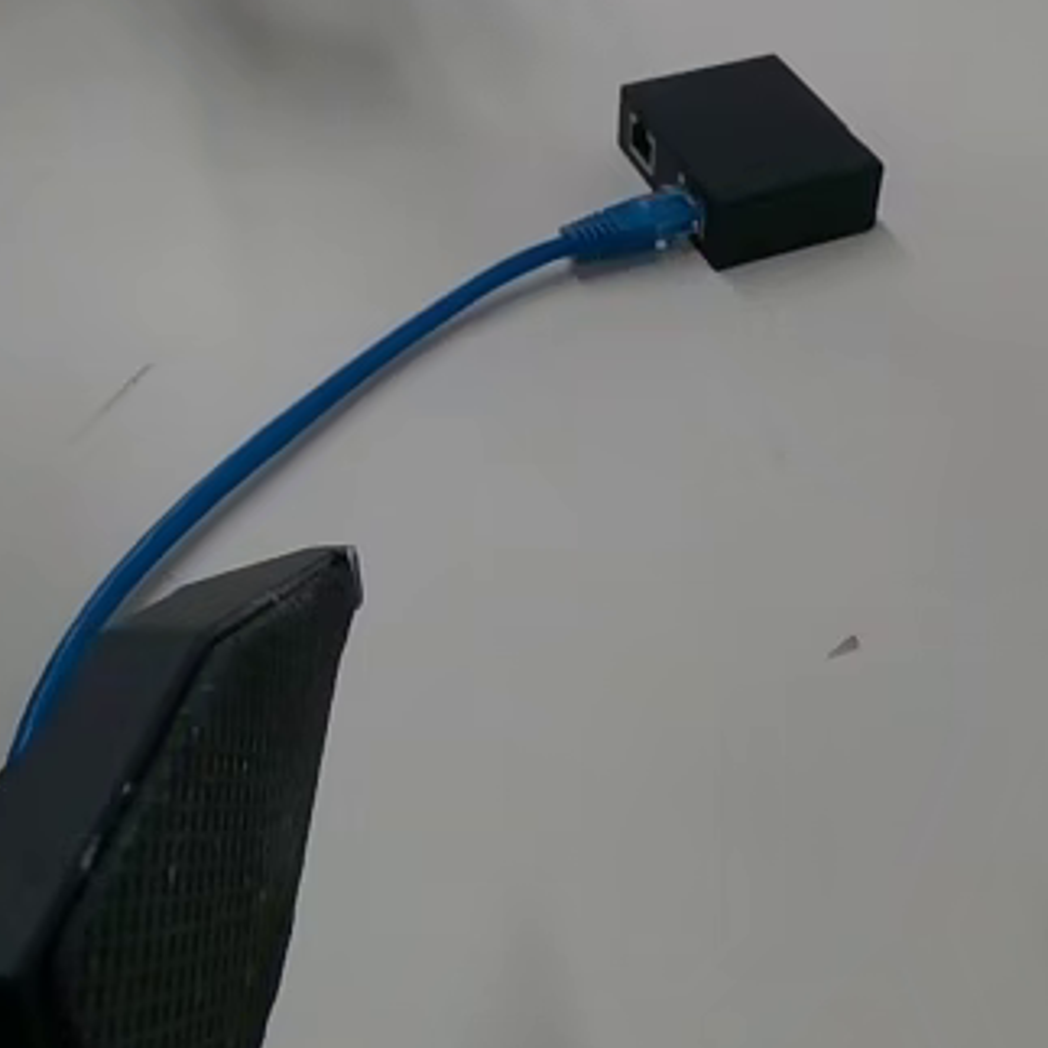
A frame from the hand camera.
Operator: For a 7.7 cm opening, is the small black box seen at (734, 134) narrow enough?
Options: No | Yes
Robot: Yes
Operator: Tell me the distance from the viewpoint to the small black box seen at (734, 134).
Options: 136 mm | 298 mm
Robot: 298 mm
